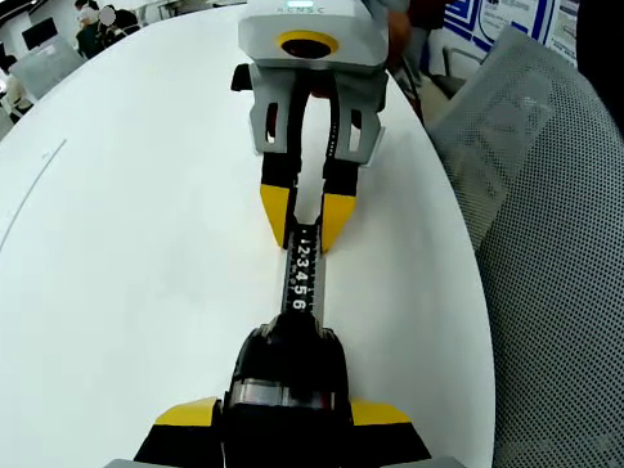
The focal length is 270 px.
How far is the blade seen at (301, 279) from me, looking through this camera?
7.3in
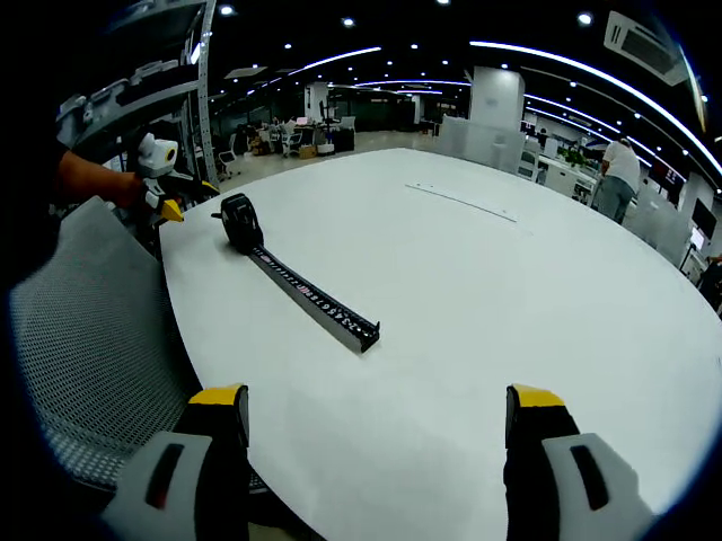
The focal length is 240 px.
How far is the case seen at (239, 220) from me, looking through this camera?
12.6in
